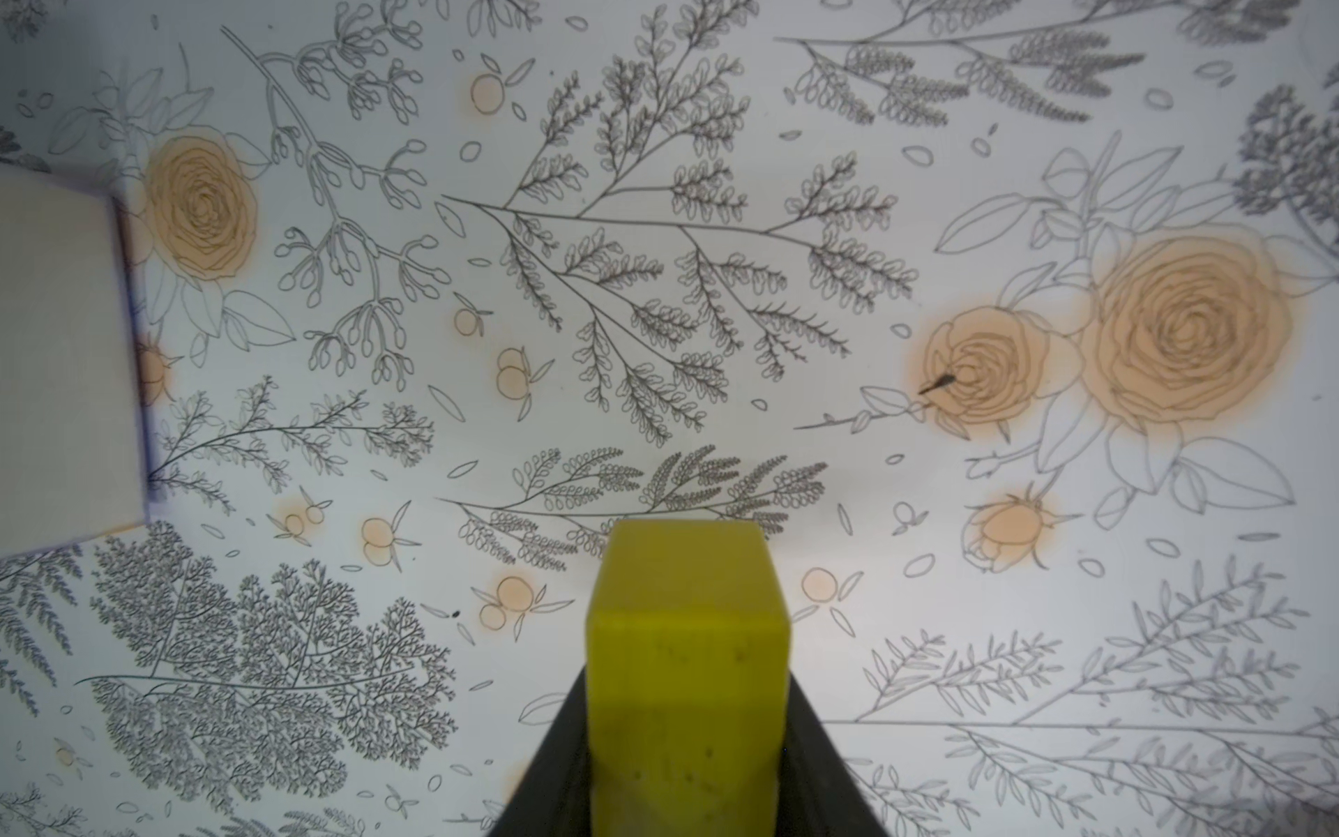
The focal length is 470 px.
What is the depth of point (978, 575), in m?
0.120
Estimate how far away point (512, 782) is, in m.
0.155
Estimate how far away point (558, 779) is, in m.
0.066
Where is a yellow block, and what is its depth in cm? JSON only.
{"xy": [685, 620], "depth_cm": 6.8}
